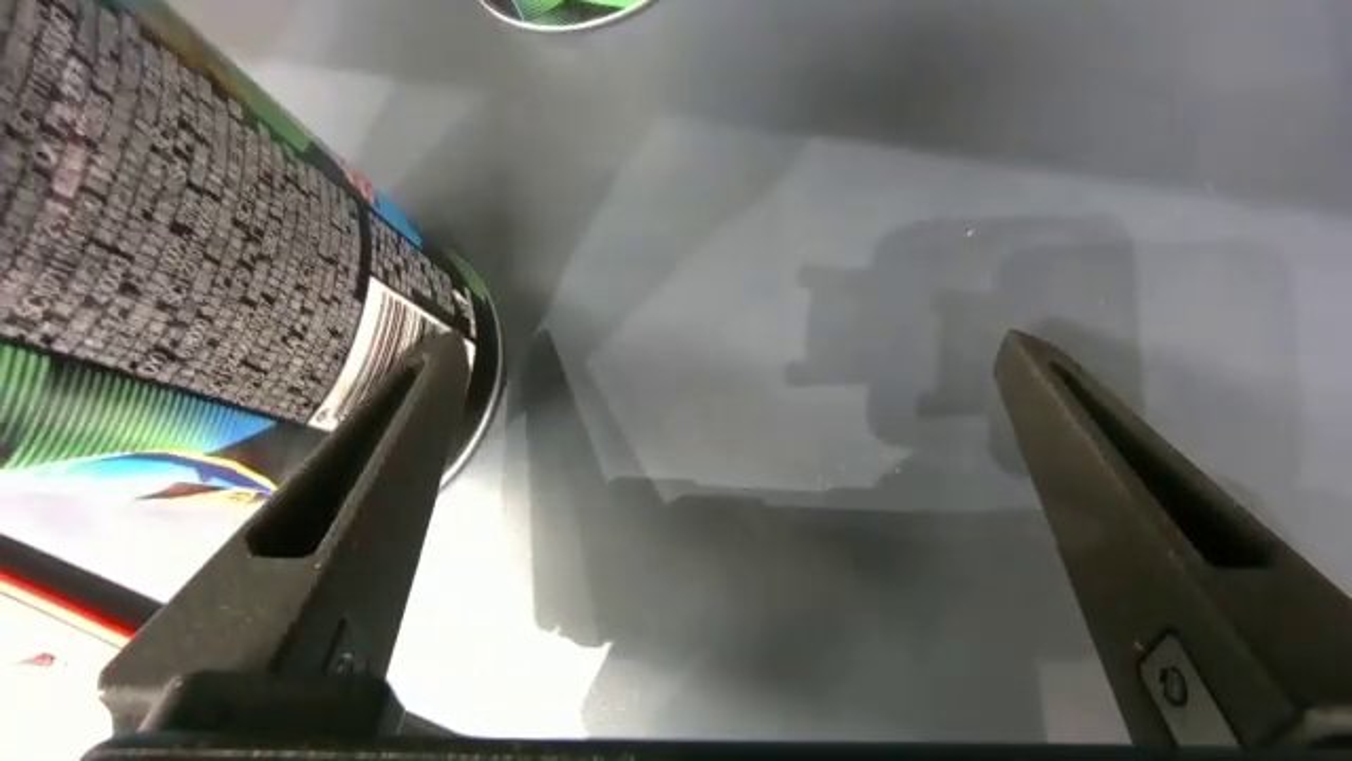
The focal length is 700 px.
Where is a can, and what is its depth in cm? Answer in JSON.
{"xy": [227, 284], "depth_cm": 8.7}
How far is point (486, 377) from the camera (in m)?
0.147
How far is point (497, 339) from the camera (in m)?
0.150
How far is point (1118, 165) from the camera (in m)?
0.138
